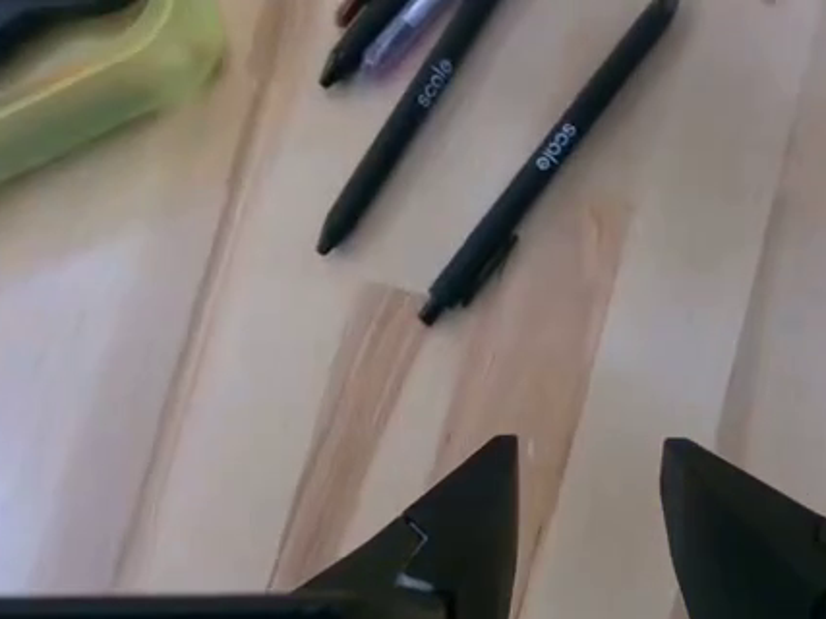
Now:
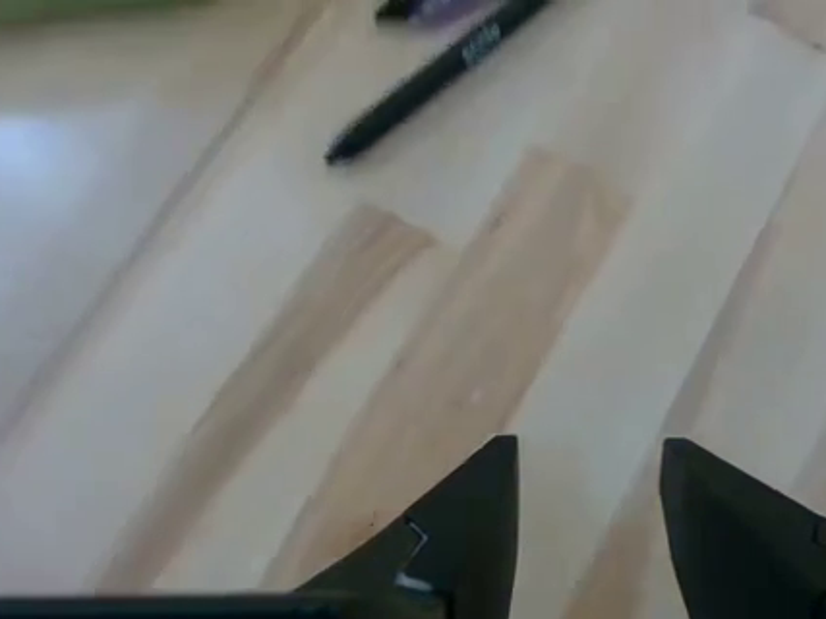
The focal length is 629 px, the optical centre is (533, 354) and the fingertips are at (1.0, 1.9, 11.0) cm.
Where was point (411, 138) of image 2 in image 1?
[394, 202]
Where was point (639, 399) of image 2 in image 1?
[682, 425]
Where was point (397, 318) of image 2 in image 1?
[435, 388]
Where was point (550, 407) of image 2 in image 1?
[601, 447]
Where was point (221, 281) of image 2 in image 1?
[261, 393]
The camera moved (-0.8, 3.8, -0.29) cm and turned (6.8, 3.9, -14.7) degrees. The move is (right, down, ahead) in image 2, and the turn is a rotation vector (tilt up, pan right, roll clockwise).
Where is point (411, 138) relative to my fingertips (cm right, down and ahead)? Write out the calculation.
In image 1: (394, 202)
Lens distortion: small
Corrected for the turn = (394, 202) rotated by (-6.8, -3.9, 14.7) degrees = (386, 242)
Parallax in y = 242 − 138 = 104 px
Pixels from centre = 242 − 354 = -112 px
Depth = (focal length × move down − pixels from centre × move ahead) ÷ parallax = (629 × 3.8 − (-112) × (-0.29)) ÷ 104 = (2390.2 − 32.48) ÷ 104 = 2357.72 ÷ 104 = 22.7 cm
Right of the camera = (x − centre x) × depth ÷ focal length = (411 − 533) × 22.7 ÷ 629 = -4.4 cm
Down from the camera = (y − centre y) × depth ÷ focal length = (138 − 354) × 22.7 ÷ 629 = -7.8 cm
From the fingertips = (right, down, depth) − fingertips = (-4.4, -7.8, 22.7) − (1.0, 1.9, 11.0) = (-5.4, -9.7, 11.7) cm
Between the fingers? no
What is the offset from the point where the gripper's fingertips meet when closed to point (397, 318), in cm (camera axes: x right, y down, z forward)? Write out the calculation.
In image 1: (435, 388)
Lens distortion: small
Corrected for the turn = (435, 388) rotated by (-6.8, -3.9, 14.7) degrees = (374, 431)
Parallax in y = 431 − 318 = 113 px
Pixels from centre = 431 − 354 = 77 px
Depth = (focal length × move down − pixels from centre × move ahead) ÷ parallax = (629 × 3.8 − 77 × (-0.29)) ÷ 113 = (2390.2 − (-22.33)) ÷ 113 = 2412.53 ÷ 113 = 21.3 cm
Right of the camera = (x − centre x) × depth ÷ focal length = (397 − 533) × 21.3 ÷ 629 = -4.6 cm
Down from the camera = (y − centre y) × depth ÷ focal length = (318 − 354) × 21.3 ÷ 629 = -1.2 cm
From the fingertips = (right, down, depth) − fingertips = (-4.6, -1.2, 21.3) − (1.0, 1.9, 11.0) = (-5.6, -3.1, 10.3) cm
Between the fingers? no
